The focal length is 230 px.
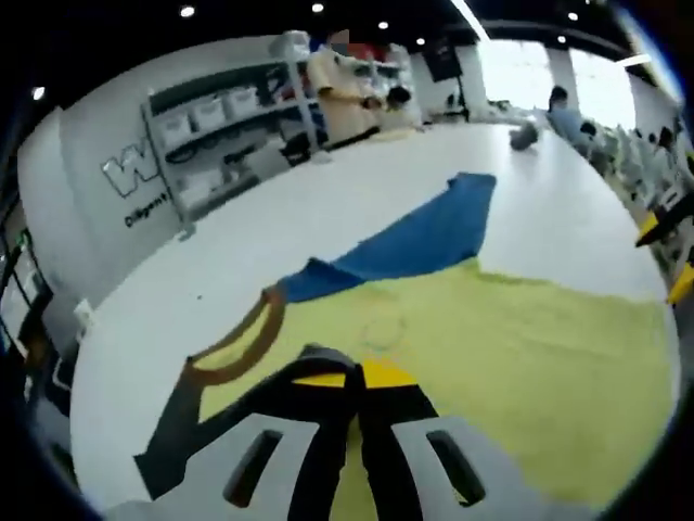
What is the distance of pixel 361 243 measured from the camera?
0.289 metres

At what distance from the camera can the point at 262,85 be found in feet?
6.949

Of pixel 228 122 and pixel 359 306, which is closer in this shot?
pixel 359 306

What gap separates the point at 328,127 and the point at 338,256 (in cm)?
134.3

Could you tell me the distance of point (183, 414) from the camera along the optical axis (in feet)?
0.422

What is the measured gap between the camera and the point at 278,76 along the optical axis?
7.050 feet

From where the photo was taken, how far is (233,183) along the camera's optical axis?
171.4cm

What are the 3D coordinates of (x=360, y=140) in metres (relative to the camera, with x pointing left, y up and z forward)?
(-0.055, 0.751, 1.322)

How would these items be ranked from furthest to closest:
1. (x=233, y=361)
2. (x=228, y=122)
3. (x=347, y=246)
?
(x=228, y=122) > (x=347, y=246) > (x=233, y=361)

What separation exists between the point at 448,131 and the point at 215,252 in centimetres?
122.0

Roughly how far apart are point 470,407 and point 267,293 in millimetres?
221

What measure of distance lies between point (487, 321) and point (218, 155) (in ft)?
8.954

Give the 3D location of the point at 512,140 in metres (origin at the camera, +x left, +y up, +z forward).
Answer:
(-0.536, 0.398, 0.555)

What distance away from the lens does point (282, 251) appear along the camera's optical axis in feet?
1.088

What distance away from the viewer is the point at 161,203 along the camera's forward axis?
1.685 metres

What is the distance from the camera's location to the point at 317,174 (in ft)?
2.370

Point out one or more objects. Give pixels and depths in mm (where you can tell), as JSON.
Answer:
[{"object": "dark grey sleeve", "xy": [174, 434]}, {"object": "brown collar", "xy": [233, 347], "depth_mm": 189}, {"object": "blue sleeve", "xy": [423, 239], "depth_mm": 259}]

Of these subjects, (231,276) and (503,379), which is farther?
(231,276)
